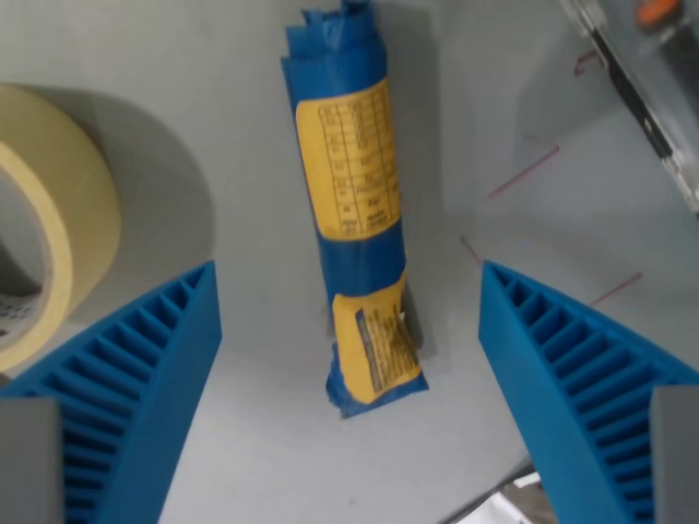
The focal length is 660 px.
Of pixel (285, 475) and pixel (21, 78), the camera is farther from pixel (285, 475).
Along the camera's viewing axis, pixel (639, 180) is 10.0 in out.
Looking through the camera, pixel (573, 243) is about 10.4 in away.
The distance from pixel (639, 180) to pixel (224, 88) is 6.3 in.
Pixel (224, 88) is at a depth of 9.5 in.
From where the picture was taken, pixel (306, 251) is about 10.5 in away.
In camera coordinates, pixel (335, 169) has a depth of 8.7 in.
